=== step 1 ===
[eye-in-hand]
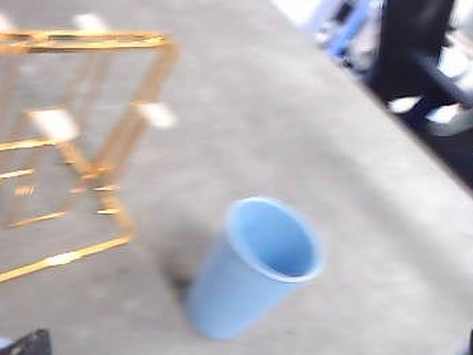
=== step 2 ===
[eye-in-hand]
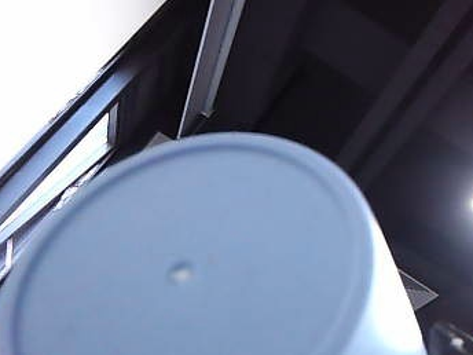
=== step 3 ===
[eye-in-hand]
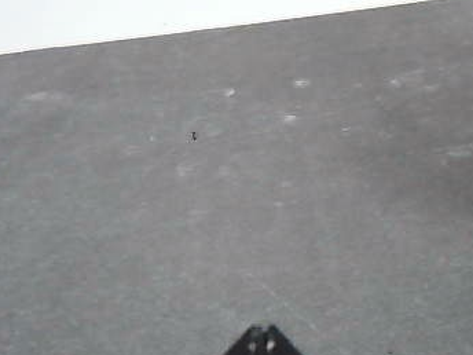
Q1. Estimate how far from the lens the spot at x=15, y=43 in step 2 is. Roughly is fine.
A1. Estimated at 49 inches.

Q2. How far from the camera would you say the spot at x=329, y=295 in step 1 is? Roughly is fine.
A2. That's 25 inches.

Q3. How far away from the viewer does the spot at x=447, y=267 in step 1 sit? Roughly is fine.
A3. 31 inches.

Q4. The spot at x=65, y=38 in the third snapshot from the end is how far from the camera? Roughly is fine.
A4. Around 17 inches.

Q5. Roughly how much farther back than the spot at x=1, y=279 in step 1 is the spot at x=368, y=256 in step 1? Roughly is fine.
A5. Roughly 10 inches.

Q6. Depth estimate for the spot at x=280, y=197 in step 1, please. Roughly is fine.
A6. Roughly 28 inches from the viewpoint.

